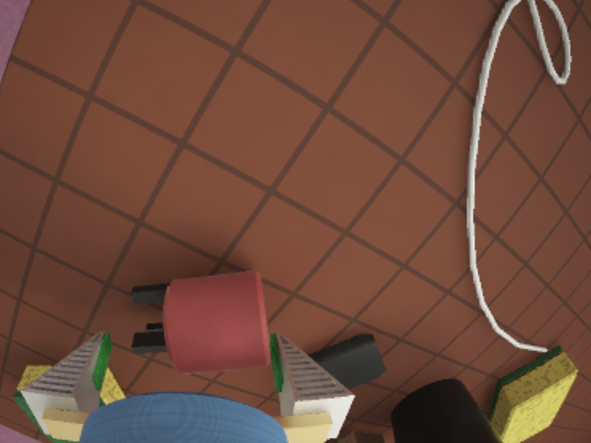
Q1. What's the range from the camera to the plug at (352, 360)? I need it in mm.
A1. The image puts the plug at (352, 360) at a depth of 188 mm.

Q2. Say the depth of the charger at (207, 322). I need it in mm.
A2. The camera is separated from the charger at (207, 322) by 127 mm.

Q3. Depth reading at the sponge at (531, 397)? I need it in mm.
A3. Along the camera's viewing axis, the sponge at (531, 397) is 228 mm out.

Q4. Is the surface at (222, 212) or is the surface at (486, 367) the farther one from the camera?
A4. Of the surface at (222, 212) and the surface at (486, 367), the camera is farther from the surface at (486, 367).

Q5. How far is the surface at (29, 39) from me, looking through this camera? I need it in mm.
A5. From where the picture was taken, the surface at (29, 39) is about 97 mm away.

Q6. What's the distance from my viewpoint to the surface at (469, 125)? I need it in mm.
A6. The surface at (469, 125) lies at roughly 143 mm from the camera.

